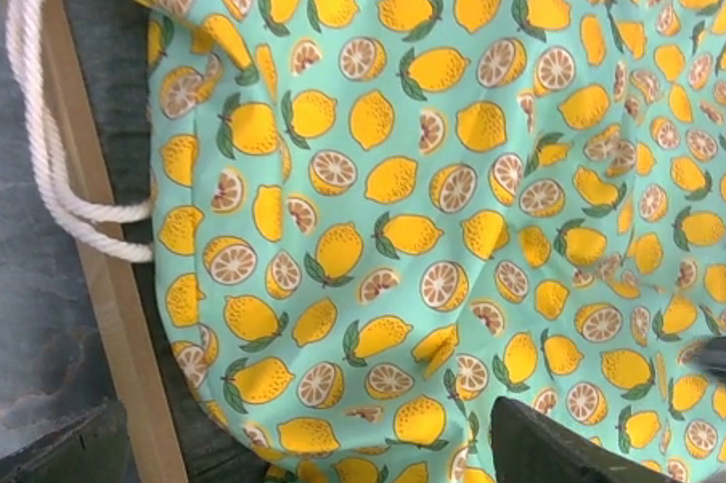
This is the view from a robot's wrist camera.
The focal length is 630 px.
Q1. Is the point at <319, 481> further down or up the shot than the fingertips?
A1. down

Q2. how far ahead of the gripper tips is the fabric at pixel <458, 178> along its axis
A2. approximately 13.0 cm

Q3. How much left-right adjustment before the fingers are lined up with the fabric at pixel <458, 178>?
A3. right 6.0 cm

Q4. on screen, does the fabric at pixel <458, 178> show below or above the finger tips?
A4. above

